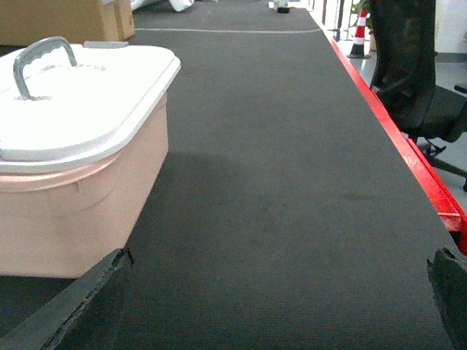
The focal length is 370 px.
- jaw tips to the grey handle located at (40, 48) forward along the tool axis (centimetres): 33.0
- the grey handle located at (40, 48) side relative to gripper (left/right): left
